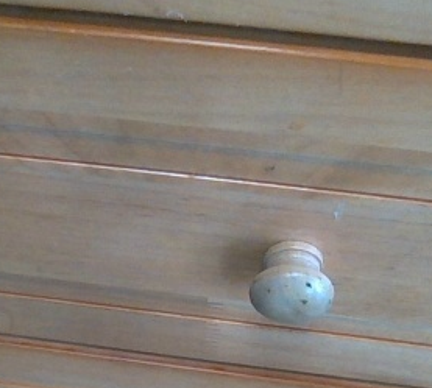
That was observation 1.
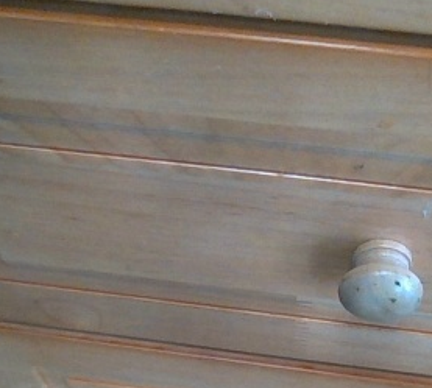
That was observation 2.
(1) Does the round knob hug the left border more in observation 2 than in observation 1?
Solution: No.
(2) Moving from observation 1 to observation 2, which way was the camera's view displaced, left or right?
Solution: Left.
